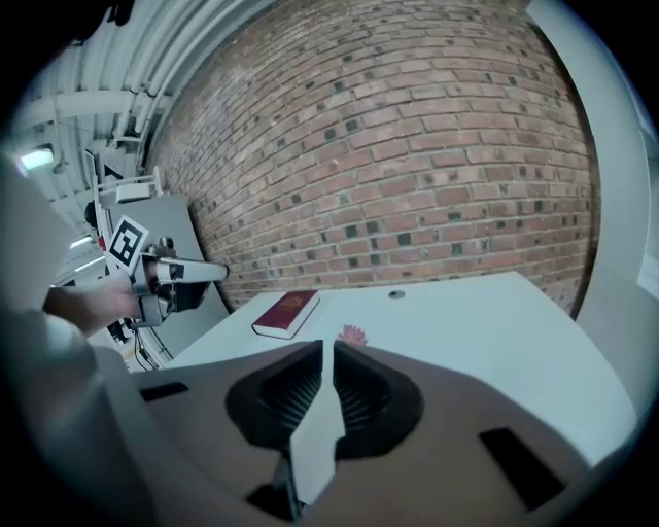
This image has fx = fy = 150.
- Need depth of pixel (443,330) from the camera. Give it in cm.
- ~31.1 cm.
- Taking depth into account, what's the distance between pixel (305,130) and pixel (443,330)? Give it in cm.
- ~76.6 cm.
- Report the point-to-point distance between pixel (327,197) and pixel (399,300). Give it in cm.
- ~43.4 cm.
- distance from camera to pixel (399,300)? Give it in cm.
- ~48.0 cm.
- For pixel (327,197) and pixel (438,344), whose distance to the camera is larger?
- Pixel (327,197).
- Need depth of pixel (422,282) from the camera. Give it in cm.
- ~52.8 cm.
